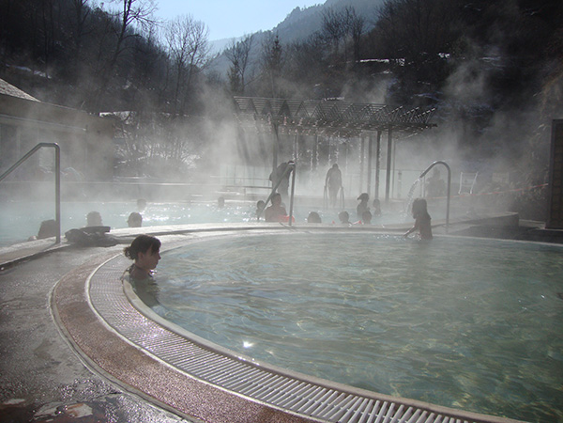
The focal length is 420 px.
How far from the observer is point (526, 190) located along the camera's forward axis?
11906 millimetres

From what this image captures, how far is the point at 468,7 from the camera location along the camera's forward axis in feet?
128

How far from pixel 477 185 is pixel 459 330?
740 inches

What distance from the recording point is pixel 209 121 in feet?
128

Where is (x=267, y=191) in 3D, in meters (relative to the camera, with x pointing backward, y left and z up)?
(-17.47, 0.57, 0.85)

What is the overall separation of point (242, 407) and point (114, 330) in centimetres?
93

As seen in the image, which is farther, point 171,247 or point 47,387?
point 171,247

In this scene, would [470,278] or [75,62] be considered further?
[75,62]

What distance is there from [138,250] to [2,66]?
29.9 metres

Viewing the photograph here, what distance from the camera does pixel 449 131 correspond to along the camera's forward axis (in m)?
32.8

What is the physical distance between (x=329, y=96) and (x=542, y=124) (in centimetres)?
2940

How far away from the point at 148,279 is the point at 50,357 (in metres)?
1.65

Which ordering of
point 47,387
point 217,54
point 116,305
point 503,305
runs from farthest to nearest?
point 217,54 > point 503,305 > point 116,305 > point 47,387

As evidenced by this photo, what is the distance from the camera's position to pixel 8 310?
7.41ft

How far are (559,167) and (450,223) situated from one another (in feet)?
7.46

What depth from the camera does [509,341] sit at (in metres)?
2.54

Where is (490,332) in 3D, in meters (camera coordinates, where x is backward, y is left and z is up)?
(-2.68, -1.35, -0.78)

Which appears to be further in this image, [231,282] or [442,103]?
[442,103]

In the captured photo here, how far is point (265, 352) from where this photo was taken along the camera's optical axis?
227 centimetres

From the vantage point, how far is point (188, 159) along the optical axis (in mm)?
38500

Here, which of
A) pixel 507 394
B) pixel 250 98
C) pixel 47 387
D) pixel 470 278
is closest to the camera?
pixel 47 387

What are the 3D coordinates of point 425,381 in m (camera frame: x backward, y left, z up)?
(-1.99, -0.69, -0.81)

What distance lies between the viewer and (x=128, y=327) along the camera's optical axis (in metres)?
2.03
